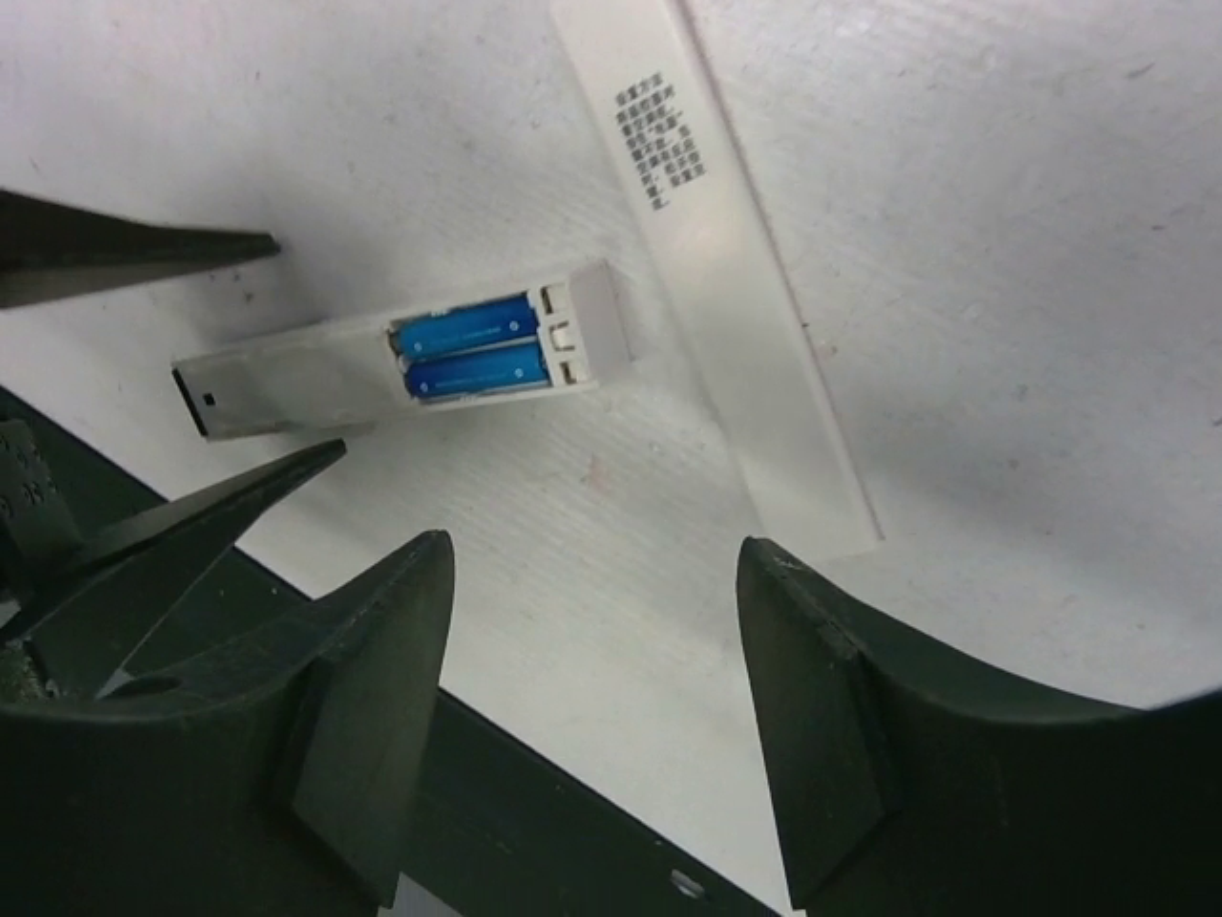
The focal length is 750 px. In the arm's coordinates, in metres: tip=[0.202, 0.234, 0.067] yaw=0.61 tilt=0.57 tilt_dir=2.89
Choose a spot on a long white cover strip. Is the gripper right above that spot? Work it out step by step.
Long white cover strip: at (716, 289)
Spot straight below the gripper: (688, 429)
Error right in the picture ≈ 0.006 m
Error up in the picture ≈ 0.040 m
Picture right, in the arm's axes = (cos(yaw), sin(yaw)) = (cos(0.61), sin(0.61)) = (0.820, 0.573)
Picture up, in the arm's axes = (-sin(yaw), cos(yaw)) = (-0.573, 0.820)
Move = error right * picture right + error up * picture up = 0.006 * (0.820, 0.573) + 0.040 * (-0.573, 0.820) = (-0.018, 0.036) m
Goal = tip + move = (0.202, 0.234) + (-0.018, 0.036) = (0.184, 0.270) m
Distance to move = sqrt((-0.018)^2 + 0.036^2) = 0.040 m
Lined up (within 0.02 m)? 0.040 >= 0.02, so no
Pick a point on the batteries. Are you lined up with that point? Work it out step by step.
Batteries: at (468, 362)
Spot straight below the gripper: (688, 429)
Error right in the picture ≈ -0.054 m
Error up in the picture ≈ 0.019 m
Picture right, in the arm's axes = (cos(yaw), sin(yaw)) = (cos(0.61), sin(0.61)) = (0.820, 0.573)
Picture up, in the arm's axes = (-sin(yaw), cos(yaw)) = (-0.573, 0.820)
Move = error right * picture right + error up * picture up = -0.054 * (0.820, 0.573) + 0.019 * (-0.573, 0.820) = (-0.055, -0.015) m
Goal = tip + move = (0.202, 0.234) + (-0.055, -0.015) = (0.147, 0.219) m
Distance to move = sqrt((-0.055)^2 + (-0.015)^2) = 0.057 m
Lined up (within 0.02 m)? 0.057 >= 0.02, so no
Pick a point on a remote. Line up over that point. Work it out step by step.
Remote: at (306, 377)
Spot straight below the gripper: (688, 429)
Error right in the picture ≈ -0.111 m
Error up in the picture ≈ 0.008 m
Picture right, in the arm's axes = (cos(yaw), sin(yaw)) = (cos(0.61), sin(0.61)) = (0.820, 0.573)
Picture up, in the arm's axes = (-sin(yaw), cos(yaw)) = (-0.573, 0.820)
Move = error right * picture right + error up * picture up = -0.111 * (0.820, 0.573) + 0.008 * (-0.573, 0.820) = (-0.096, -0.057) m
Goal = tip + move = (0.202, 0.234) + (-0.096, -0.057) = (0.106, 0.177) m
Distance to move = sqrt((-0.096)^2 + (-0.057)^2) = 0.112 m
Lined up already (within 0.02 m)? 0.112 >= 0.02, so no
